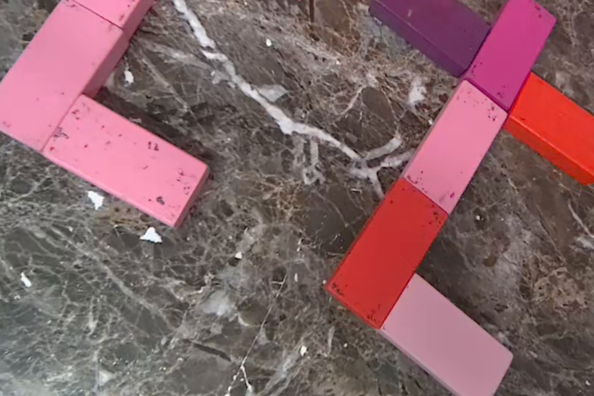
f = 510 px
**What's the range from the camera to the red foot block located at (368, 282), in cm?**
23.3 cm.

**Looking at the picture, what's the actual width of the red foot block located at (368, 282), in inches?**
1.2 in.

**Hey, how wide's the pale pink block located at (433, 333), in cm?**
3.0 cm.

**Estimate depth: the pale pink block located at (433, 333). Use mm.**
236 mm.

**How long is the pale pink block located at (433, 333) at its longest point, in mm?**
60 mm.

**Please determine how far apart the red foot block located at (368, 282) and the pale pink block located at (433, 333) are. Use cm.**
3.7 cm.

